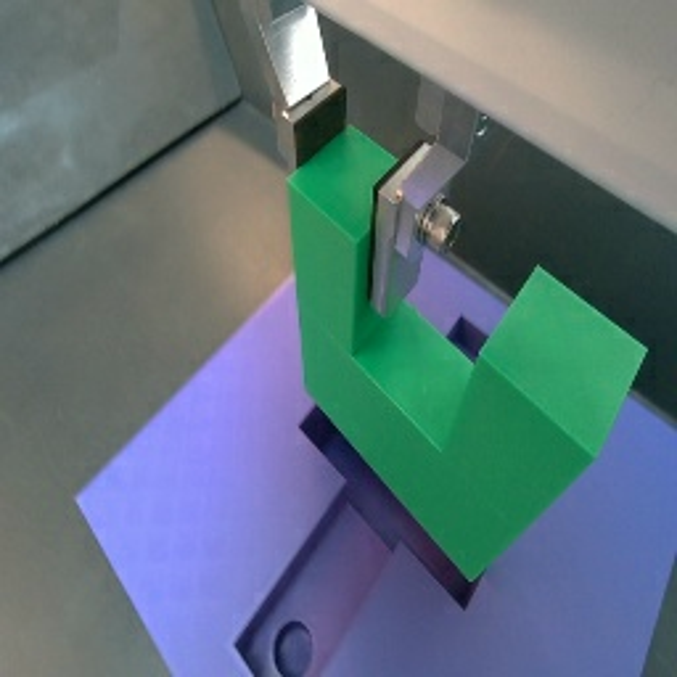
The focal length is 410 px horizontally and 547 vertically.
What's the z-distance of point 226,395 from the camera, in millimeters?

I'd say 234 millimeters.

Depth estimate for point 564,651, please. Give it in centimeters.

The depth is 17.3 centimeters.

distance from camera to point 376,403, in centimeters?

That's 16.2 centimeters.

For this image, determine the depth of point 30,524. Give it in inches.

I'd estimate 10.1 inches.

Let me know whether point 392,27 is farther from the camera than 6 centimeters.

yes

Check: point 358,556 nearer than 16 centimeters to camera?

no

